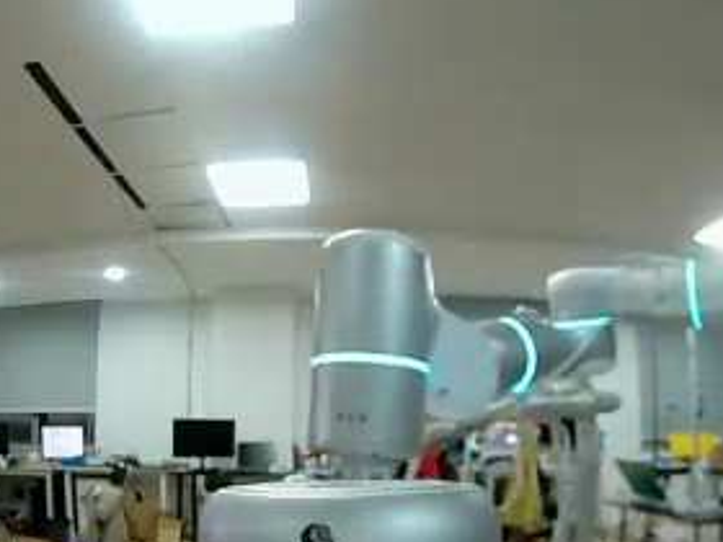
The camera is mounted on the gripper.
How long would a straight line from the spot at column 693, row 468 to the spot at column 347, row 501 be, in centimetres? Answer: Around 496.3 cm.
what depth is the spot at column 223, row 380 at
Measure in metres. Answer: Around 4.770 m.
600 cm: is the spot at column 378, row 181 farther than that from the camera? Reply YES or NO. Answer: NO.
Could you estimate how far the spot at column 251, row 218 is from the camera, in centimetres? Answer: Around 391.0 cm.
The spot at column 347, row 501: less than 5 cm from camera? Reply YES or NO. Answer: NO.
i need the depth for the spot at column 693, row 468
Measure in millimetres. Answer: Around 3837 mm.
